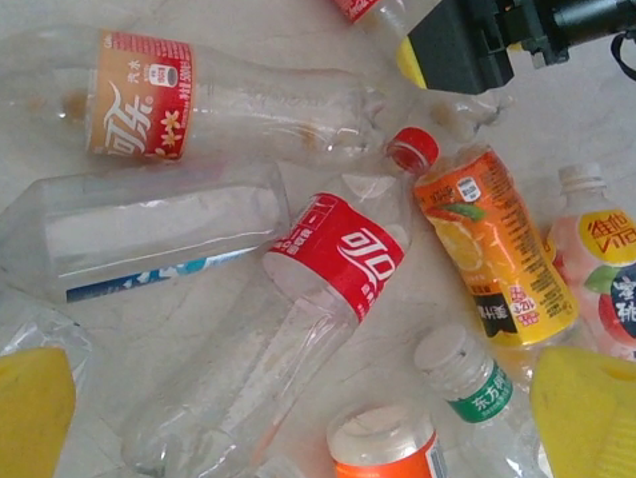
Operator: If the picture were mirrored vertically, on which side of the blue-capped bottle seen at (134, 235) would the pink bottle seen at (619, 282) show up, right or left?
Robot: right
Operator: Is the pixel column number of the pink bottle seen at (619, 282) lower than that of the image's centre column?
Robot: no
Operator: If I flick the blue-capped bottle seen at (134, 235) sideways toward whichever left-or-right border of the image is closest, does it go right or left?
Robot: left
